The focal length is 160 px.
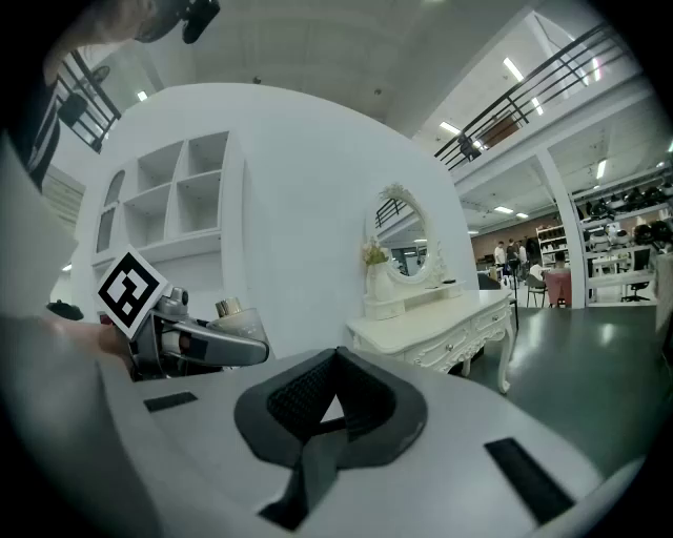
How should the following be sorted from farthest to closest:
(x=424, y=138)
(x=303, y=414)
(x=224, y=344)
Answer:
(x=424, y=138) > (x=224, y=344) > (x=303, y=414)

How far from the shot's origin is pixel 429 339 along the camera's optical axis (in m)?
0.478

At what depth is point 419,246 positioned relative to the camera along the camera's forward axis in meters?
1.128

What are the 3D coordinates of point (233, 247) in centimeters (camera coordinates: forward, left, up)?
(65.9, 47.8, 10.0)

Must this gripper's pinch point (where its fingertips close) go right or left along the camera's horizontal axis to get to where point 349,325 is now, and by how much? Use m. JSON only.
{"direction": "right", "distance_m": 0.073}

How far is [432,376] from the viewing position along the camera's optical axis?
62mm

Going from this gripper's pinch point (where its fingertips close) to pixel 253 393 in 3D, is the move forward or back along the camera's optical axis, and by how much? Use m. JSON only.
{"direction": "back", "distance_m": 0.055}

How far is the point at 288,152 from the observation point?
2.986 ft

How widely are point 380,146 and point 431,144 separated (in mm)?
4516

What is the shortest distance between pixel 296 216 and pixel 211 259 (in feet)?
1.716

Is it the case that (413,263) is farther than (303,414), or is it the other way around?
(413,263)

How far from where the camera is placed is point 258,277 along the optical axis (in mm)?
794

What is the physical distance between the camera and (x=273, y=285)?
31.91 inches

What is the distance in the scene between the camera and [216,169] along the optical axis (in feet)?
2.510

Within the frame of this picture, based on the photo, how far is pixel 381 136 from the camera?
1.127 metres

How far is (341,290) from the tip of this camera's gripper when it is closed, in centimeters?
79.4

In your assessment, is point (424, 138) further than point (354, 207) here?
Yes

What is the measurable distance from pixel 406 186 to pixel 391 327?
1.051 meters

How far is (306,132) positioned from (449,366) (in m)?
1.643

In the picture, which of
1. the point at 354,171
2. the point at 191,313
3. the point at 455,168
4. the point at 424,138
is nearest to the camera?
the point at 191,313

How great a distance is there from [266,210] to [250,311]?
2.705 ft

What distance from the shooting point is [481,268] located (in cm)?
456.1

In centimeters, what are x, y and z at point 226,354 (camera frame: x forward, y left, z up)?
(12.2, 10.4, -8.1)

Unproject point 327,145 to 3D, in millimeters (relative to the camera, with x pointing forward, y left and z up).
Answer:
(986, 69, 901)

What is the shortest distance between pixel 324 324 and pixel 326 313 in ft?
0.197

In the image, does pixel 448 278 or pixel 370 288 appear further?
pixel 448 278

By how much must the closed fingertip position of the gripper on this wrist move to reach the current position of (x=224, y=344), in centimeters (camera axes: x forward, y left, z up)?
(1.6, 9.8, -1.7)
